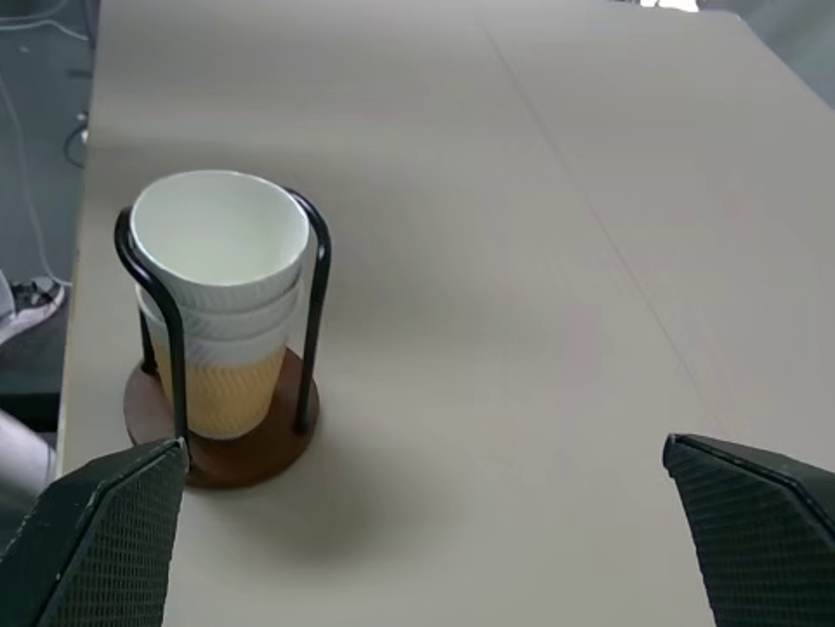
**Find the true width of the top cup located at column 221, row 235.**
Looks like 6.7 centimeters.

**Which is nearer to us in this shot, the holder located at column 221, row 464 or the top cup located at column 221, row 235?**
The top cup is closest.

